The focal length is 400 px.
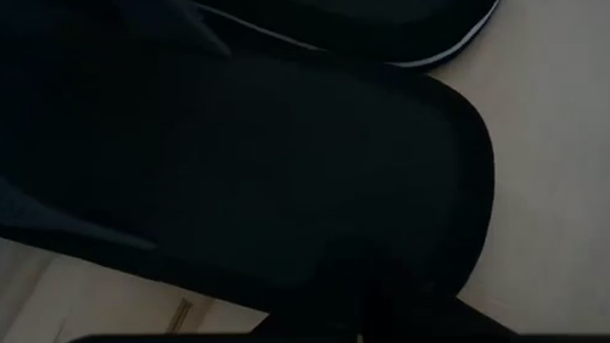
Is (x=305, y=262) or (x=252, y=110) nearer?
(x=305, y=262)

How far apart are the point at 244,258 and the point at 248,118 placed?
0.048 meters

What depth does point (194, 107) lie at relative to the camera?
14.3 centimetres

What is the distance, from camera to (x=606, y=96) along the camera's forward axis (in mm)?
119

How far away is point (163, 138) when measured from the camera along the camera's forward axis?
0.141 m

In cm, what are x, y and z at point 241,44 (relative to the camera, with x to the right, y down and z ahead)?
(-2.4, -4.7, 15.0)

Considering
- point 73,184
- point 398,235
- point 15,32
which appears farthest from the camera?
point 15,32

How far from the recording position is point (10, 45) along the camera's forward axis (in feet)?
0.526

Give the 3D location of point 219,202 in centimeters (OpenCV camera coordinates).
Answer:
(-2.8, 1.0, 13.0)

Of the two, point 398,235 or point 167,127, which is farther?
point 167,127

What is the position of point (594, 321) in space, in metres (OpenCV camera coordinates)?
(0.079, 0.041, 0.102)

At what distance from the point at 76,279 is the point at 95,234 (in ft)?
0.105

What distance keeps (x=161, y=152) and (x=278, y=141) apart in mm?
41

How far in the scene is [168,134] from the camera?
0.462 feet

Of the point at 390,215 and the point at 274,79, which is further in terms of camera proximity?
the point at 274,79

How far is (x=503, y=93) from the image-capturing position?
0.129 m

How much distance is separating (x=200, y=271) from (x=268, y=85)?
0.068 meters

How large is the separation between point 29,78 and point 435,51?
0.498 feet

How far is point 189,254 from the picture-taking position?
126 millimetres

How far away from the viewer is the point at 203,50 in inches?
5.94

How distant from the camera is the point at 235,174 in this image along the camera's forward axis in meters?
0.133

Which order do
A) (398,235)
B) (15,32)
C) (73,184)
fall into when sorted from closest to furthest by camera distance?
(398,235), (73,184), (15,32)

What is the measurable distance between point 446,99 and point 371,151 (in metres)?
0.030
